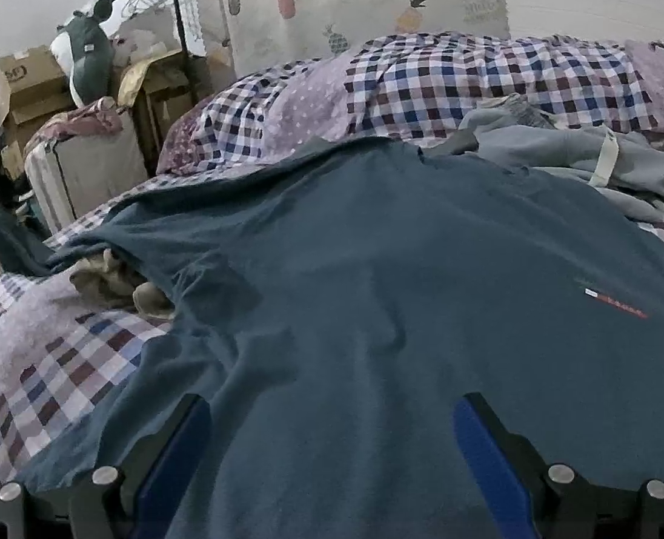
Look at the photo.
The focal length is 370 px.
does pixel (463, 469) sit closer to the lens than the bed at (57, 363) does
Reply YES or NO. YES.
Tell which is farther away: pixel (178, 114) or pixel (391, 210). Answer in a sentence. My answer is pixel (178, 114).
Out of pixel (48, 124) and pixel (460, 312), which one is the farther away? Answer in a sentence. Pixel (48, 124) sits farther back.
Distance of pixel (140, 169) from the lens? Tell me briefly. 129.5 centimetres.
If you stretched a string from the bed at (57, 363) straight to pixel (140, 169), how long would it be? Tell me briefly. Looks like 122.4 centimetres.
Find the distance between pixel (97, 447) and the camera. Tell me briefly. Depth: 19.3 centimetres.
